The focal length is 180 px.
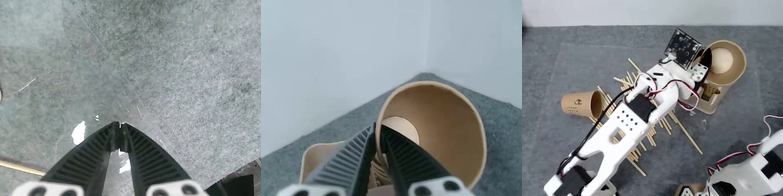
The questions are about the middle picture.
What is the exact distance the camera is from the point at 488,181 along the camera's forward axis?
1.143 ft

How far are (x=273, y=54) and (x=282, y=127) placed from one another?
0.528 feet

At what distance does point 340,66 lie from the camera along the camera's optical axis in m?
0.45

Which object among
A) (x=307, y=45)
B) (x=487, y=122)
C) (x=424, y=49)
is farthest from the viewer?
(x=424, y=49)

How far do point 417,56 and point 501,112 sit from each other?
31.8 centimetres

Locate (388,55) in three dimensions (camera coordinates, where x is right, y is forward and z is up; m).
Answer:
(-0.007, 0.551, 0.128)

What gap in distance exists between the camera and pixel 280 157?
0.40 meters

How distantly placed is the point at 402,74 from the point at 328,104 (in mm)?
281

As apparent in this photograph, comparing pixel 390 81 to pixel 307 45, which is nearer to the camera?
pixel 307 45

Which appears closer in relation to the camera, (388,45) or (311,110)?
(311,110)

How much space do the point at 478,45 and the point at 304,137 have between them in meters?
0.55

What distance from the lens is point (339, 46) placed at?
425mm

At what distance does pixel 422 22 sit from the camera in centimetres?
60.7

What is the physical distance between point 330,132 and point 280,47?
22.3 centimetres

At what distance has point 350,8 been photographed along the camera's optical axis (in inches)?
16.09

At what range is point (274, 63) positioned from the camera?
34.5cm

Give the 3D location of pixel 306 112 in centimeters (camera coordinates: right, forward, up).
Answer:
(-19.6, 43.3, -3.3)

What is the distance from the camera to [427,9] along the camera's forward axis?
0.59 m

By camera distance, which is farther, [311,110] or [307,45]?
[311,110]

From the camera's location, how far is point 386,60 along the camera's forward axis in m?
0.55

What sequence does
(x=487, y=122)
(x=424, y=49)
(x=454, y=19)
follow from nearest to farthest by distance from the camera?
(x=487, y=122) < (x=454, y=19) < (x=424, y=49)

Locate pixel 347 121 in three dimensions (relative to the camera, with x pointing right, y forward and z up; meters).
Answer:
(-0.115, 0.498, -0.062)

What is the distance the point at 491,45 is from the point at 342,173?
1.890 ft
